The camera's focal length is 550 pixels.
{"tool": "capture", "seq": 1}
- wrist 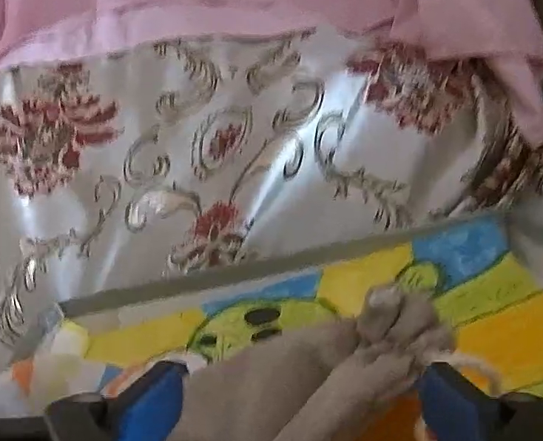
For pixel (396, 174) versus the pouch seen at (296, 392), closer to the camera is the pouch seen at (296, 392).
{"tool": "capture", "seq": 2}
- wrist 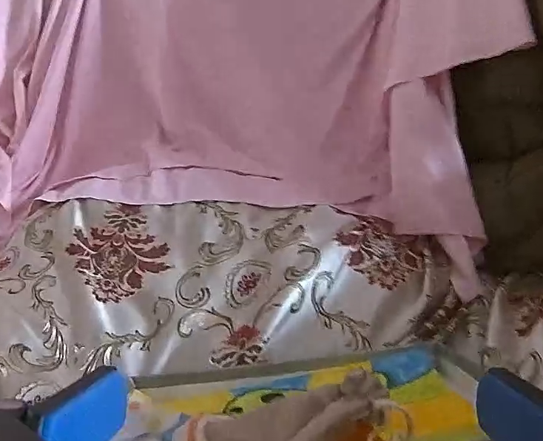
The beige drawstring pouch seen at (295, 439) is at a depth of three hundred sixty-one millimetres.
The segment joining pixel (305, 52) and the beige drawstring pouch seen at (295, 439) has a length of eight hundred sixty-five millimetres.
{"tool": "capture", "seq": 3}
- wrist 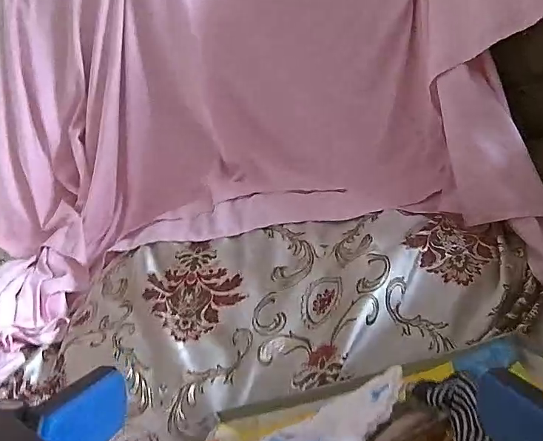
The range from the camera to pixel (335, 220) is eight hundred twenty millimetres.
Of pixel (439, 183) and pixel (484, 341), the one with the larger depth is pixel (439, 183).
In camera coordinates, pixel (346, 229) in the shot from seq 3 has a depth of eight hundred millimetres.
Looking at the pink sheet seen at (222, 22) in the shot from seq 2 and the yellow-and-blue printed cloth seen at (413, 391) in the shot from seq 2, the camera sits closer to the yellow-and-blue printed cloth.
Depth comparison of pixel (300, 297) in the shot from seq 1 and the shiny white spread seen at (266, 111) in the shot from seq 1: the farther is the shiny white spread seen at (266, 111) in the shot from seq 1.
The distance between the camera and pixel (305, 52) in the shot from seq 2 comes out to one thousand seventy-one millimetres.
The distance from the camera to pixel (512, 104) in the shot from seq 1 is five hundred four millimetres.
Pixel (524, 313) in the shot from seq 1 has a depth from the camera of three hundred five millimetres.
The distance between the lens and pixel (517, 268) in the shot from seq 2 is seven hundred forty-eight millimetres.
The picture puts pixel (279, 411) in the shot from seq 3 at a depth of five hundred seventy-nine millimetres.
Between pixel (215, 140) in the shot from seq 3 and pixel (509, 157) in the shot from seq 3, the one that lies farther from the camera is pixel (215, 140) in the shot from seq 3.
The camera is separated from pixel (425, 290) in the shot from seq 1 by three hundred fifty-six millimetres.
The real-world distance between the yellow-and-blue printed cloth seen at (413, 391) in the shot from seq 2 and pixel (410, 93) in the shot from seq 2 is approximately four hundred sixty-seven millimetres.
